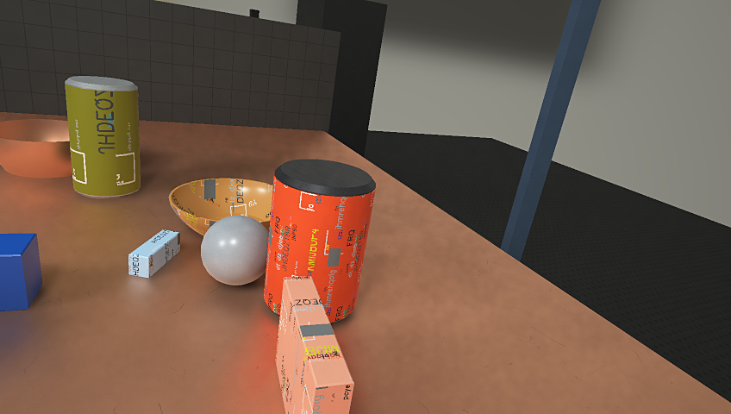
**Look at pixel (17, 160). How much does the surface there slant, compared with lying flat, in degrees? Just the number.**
72

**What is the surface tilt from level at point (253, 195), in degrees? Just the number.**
53

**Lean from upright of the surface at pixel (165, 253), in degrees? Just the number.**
0

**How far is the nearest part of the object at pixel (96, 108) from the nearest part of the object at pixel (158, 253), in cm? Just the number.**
12.9

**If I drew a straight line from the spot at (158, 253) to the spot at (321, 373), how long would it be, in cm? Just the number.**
22.6

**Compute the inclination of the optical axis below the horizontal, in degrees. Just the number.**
20

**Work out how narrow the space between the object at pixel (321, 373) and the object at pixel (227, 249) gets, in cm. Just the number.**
7.6

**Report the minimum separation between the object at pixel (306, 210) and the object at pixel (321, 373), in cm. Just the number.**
3.2

